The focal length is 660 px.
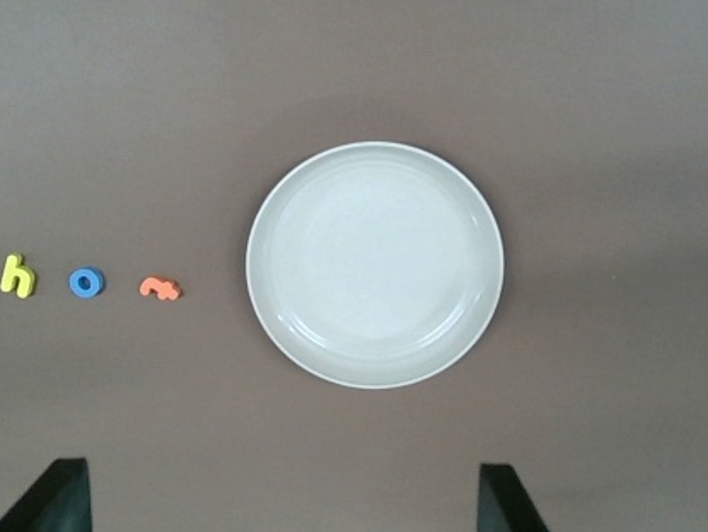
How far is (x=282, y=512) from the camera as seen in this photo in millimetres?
598

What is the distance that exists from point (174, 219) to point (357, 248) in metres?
0.15

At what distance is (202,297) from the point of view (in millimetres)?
544

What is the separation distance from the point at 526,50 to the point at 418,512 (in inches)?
15.73

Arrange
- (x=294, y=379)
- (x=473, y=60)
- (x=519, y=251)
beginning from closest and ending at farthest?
(x=473, y=60) → (x=519, y=251) → (x=294, y=379)

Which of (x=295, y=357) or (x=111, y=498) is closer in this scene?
(x=295, y=357)

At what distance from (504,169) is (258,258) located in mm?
202

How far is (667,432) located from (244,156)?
1.380 feet

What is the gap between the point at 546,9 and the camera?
0.48 meters

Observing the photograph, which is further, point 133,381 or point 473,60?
point 133,381

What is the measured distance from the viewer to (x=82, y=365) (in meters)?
0.56

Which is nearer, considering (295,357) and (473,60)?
(473,60)

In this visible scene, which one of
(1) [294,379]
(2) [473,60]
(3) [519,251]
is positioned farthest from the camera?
(1) [294,379]

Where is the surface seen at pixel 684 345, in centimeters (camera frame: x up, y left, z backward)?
(-6.4, -27.0, -54.7)

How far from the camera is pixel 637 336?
546 millimetres

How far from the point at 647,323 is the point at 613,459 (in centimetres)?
12.5

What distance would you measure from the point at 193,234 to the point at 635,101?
0.36m

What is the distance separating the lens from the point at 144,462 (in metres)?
0.59

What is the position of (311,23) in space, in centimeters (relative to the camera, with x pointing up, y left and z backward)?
(18.1, 3.2, -48.3)

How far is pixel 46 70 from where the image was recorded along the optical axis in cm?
49.5

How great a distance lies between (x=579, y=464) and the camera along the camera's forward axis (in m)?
0.58

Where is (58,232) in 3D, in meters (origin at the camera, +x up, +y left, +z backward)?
(0.027, 0.241, -0.530)

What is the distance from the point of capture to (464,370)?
1.828 ft
